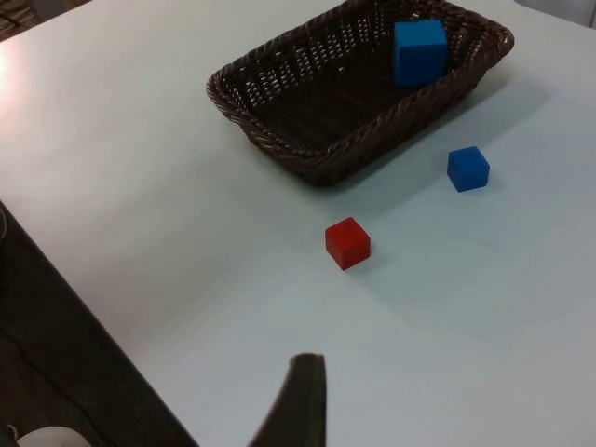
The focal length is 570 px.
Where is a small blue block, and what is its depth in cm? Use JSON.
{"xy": [468, 168], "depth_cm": 52.8}
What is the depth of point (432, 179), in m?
0.562
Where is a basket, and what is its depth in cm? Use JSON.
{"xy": [313, 95], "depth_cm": 65.8}
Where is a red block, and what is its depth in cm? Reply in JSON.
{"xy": [346, 239], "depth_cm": 48.7}
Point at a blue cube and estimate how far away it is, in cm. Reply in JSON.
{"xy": [421, 47], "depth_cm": 60.0}
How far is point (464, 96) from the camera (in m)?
0.618
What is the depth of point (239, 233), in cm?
54.0
